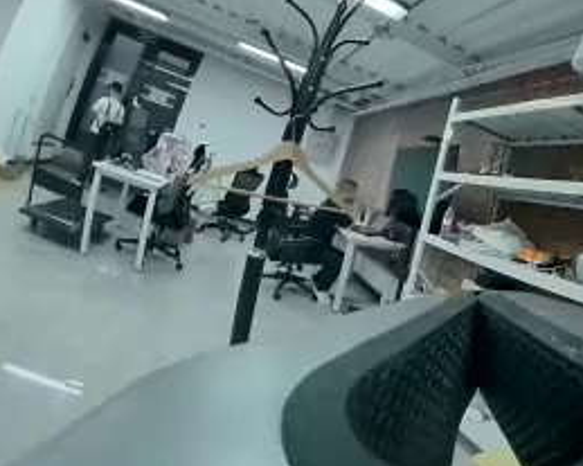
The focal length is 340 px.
Input: Is the distance from the camera to the spot at pixel (219, 284) smaller than the distance from the camera to the spot at pixel (167, 68)? Write 1 for yes and 0 for no.
Output: 1
Input: Depth-wise, how much farther is the spot at pixel (431, 115) than the spot at pixel (404, 23)? Answer in a sentence.
Output: The front-to-back separation from the spot at pixel (404, 23) back to the spot at pixel (431, 115) is 2.7 feet.
Input: What distance separates the spot at pixel (435, 185) from the camera? Answer in a sentence.
Output: Seen from the camera, the spot at pixel (435, 185) lies at a depth of 6.9 feet.
